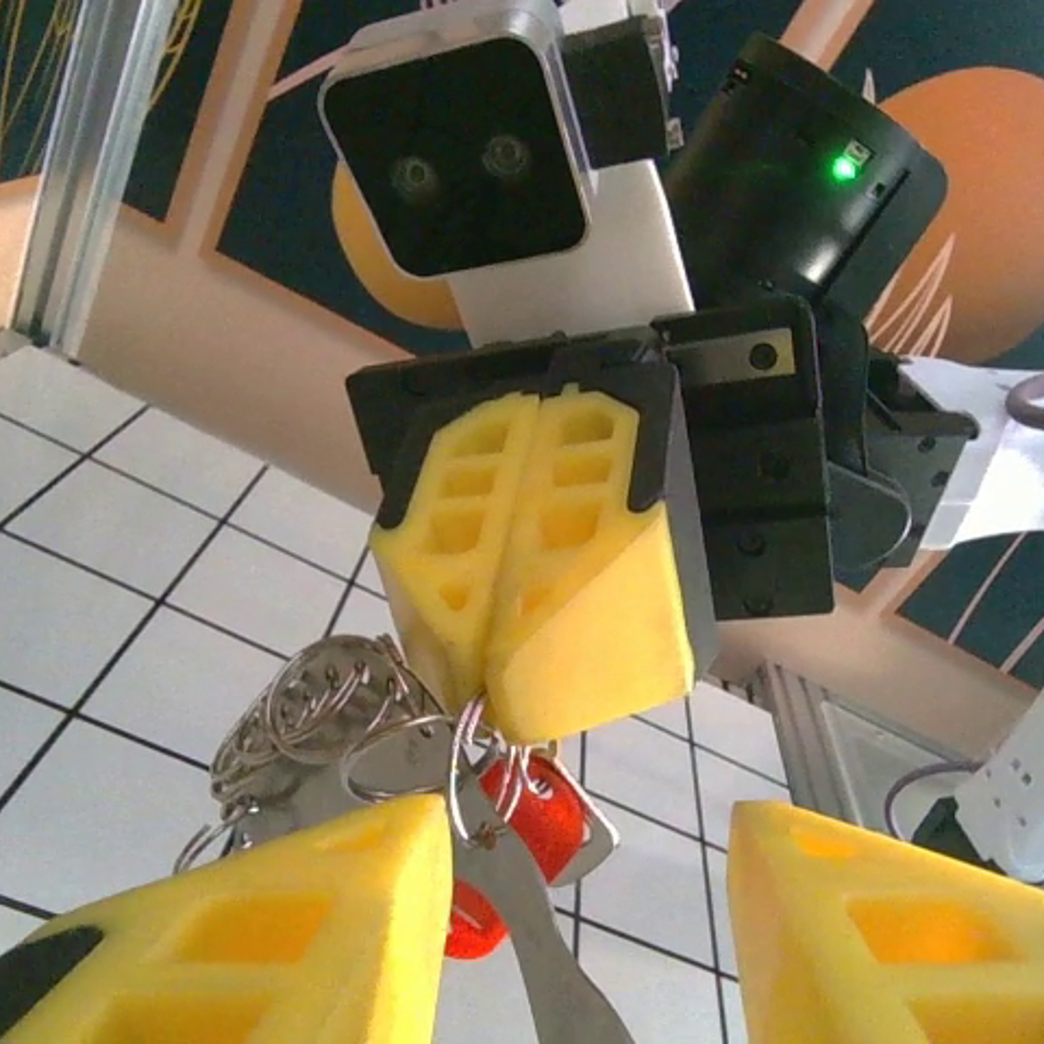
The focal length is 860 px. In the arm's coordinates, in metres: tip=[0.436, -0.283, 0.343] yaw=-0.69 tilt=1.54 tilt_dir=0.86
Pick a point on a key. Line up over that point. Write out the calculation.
Key: at (544, 949)
Spot straight below the gripper: below the image
Gap right in the image: about 0.011 m
Gap up in the image: about 0.012 m
Image right, in the arm's axes = (cos(yaw), sin(yaw)) = (cos(-0.69), sin(-0.69)) = (0.771, -0.637)
Image up, in the arm's axes = (-sin(yaw), cos(yaw)) = (0.637, 0.771)
Move = gap right * image right + gap up * image up = 0.011 * (0.771, -0.637) + 0.012 * (0.637, 0.771) = (0.016, 0.002) m
Target = tip + move = (0.436, -0.283) + (0.016, 0.002) = (0.452, -0.281) m
Distance to move = sqrt(0.016^2 + 0.002^2) = 0.016 m
Lined up before the move (within 0.02 m)? 0.016 < 0.02, so yes
